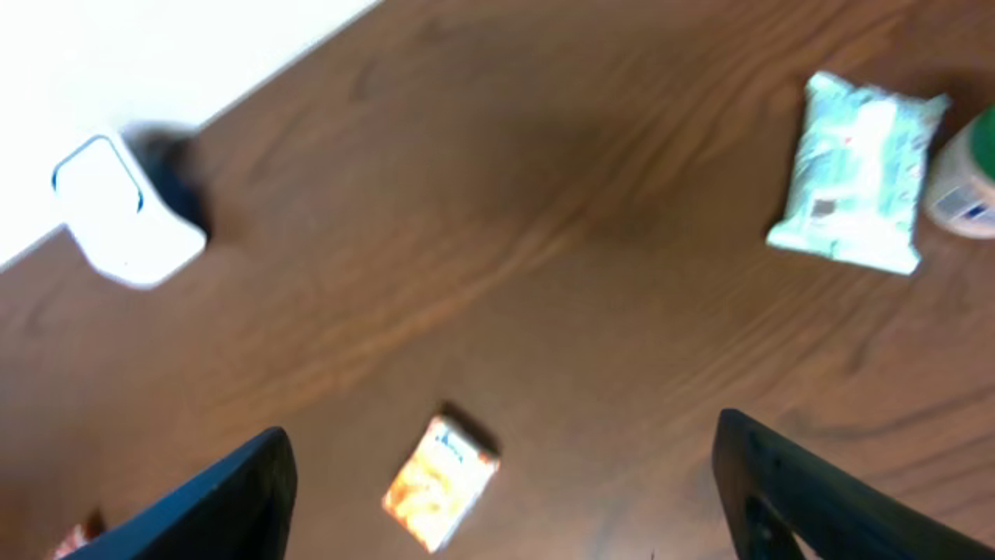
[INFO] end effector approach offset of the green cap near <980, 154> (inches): 8.4
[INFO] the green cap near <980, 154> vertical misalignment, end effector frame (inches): 0.7 up
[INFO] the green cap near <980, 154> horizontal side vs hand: right
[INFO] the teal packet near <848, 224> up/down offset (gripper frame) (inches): 1.3 down
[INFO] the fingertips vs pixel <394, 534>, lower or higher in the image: higher
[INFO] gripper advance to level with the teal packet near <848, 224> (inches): 9.7
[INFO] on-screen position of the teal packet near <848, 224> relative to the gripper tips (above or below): above
